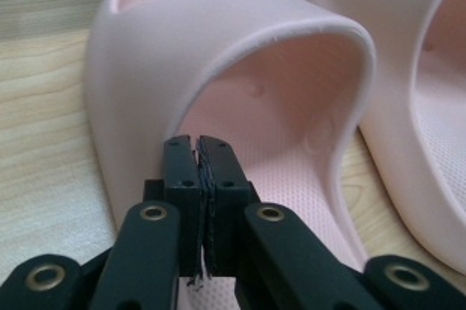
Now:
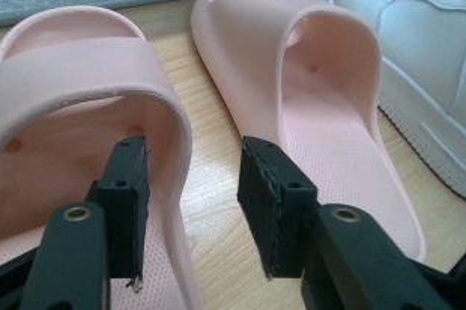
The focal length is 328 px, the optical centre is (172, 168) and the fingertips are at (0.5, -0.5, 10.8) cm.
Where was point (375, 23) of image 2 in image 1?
out of view
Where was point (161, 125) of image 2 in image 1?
[312, 80]
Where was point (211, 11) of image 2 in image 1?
out of view
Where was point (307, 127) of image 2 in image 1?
[436, 107]
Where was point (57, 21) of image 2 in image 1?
out of view
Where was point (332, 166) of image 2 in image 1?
out of view
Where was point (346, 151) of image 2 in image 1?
out of view
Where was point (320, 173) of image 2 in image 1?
[459, 157]
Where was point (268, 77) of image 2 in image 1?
[403, 45]
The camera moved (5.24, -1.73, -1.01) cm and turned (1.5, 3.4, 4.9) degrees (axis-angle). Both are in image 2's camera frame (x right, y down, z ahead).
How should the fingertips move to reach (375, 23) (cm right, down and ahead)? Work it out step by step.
Match in image 1: out of view, so can't triangulate
Depth by eye ~ 27.7 cm
Right of the camera ~ 17.3 cm
Down from the camera ~ -12.4 cm
From the fingertips = (right, down, depth) - fingertips = (17.3, -12.4, 27.7) - (0.5, -0.5, 10.8) = (16.8, -11.9, 16.9) cm
Would the fingertips close on that exact spot? no
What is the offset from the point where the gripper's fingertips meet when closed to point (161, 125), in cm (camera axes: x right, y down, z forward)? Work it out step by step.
Match in image 1: (312, 80)
Lens distortion: small
Corrected for the turn = (312, 80) rotated by (-1.5, -3.4, -4.9) degrees = (281, 81)
Parallax in x = 281 - 161 = 120 px
Pixels from centre = 281 - 172 = 109 px
Depth = (focal length * move right - pixels from centre * move ahead) / parallax = (328 * 5.24 - 109 * (-1.01)) / 120 = (1718.72 - (-110.09)) / 120 = 1828.81 / 120 = 15.2 cm
Right of the camera = (x - centre x) * depth / focal length = (161 - 172) * 15.2 / 328 = -0.5 cm
Down from the camera = (y - centre y) * depth / focal length = (125 - 168) * 15.2 / 328 = -2.0 cm
From the fingertips = (right, down, depth) - fingertips = (-0.5, -2.0, 15.2) - (0.5, -0.5, 10.8) = (-1.0, -1.5, 4.4) cm
Would the fingertips close on that exact spot? no
